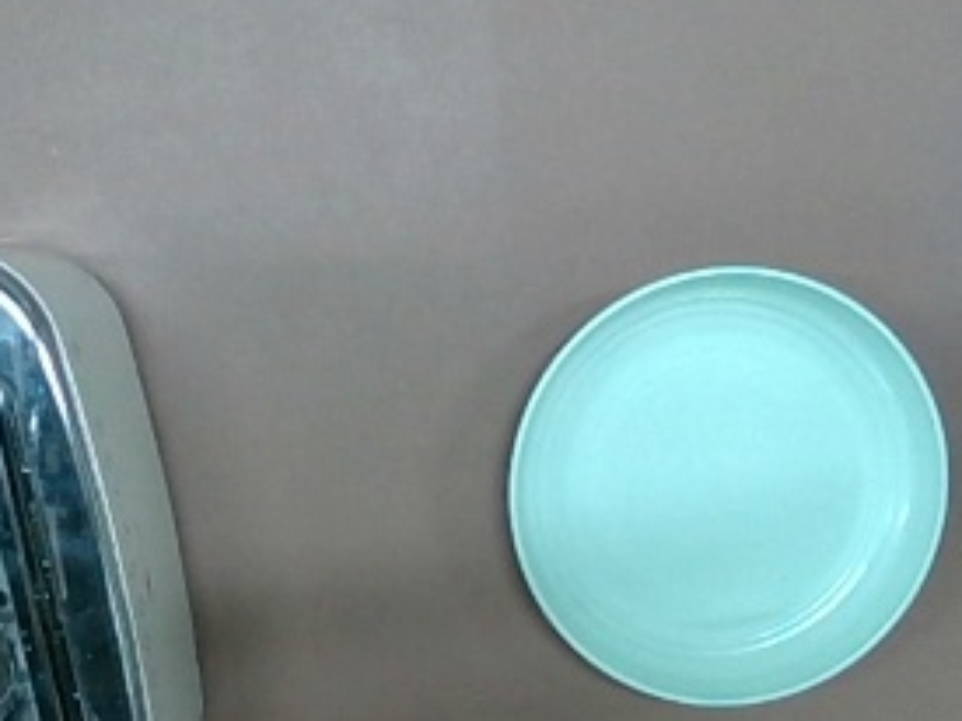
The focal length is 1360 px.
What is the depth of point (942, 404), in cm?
62.4
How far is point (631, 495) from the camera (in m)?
0.620
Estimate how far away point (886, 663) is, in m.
0.636
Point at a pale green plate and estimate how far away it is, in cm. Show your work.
Pixel: (732, 449)
Endpoints: (571, 644), (885, 330)
Size in pixels = √((885 − 571)² + (644 − 330)²) = 444 px
Real size ≈ 19.8 cm
Depth = focal length × real size / size in pixels = 1360 × 19.8 / 444 = 60.6 cm
